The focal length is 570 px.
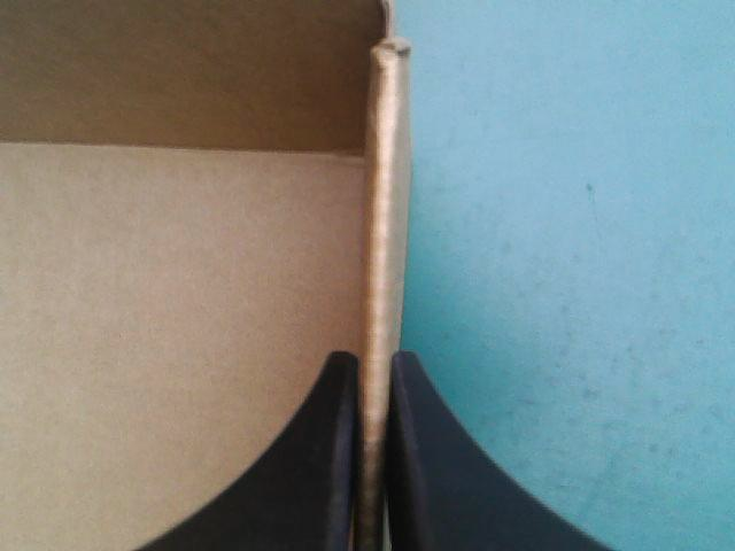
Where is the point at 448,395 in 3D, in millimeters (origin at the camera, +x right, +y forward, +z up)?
(27, 184, -47)

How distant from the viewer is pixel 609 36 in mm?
181

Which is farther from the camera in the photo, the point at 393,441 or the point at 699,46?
the point at 699,46

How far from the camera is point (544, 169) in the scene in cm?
18.2

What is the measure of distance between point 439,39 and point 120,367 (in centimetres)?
15.3

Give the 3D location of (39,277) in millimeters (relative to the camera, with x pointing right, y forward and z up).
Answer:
(-111, 195, -10)

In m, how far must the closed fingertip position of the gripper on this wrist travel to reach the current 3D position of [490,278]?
0.07

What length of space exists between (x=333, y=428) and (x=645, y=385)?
0.13 metres

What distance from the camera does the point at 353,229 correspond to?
18.4cm

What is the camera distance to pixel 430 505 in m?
0.07

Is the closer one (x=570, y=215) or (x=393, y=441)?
(x=393, y=441)

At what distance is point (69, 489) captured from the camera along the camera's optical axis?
19.6cm

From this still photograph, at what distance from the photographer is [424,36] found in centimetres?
18.7

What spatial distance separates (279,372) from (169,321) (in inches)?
1.62

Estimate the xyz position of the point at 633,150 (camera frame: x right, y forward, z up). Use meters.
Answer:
(0.084, 0.180, 0.031)

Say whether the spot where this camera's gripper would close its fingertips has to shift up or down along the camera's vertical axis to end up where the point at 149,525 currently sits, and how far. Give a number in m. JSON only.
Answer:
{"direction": "down", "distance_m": 0.061}

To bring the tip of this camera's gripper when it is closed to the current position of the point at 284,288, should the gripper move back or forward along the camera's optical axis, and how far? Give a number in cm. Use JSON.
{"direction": "forward", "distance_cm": 6.5}

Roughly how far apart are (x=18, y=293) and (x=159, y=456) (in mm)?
74

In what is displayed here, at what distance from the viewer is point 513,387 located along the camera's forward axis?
0.18 metres

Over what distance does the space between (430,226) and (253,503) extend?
0.13 m

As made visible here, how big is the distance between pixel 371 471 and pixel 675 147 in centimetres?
14.4

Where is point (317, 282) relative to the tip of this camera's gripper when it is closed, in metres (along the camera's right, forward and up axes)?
(-0.017, 0.063, 0.021)

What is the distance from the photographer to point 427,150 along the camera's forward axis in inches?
7.31

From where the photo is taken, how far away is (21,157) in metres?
0.19
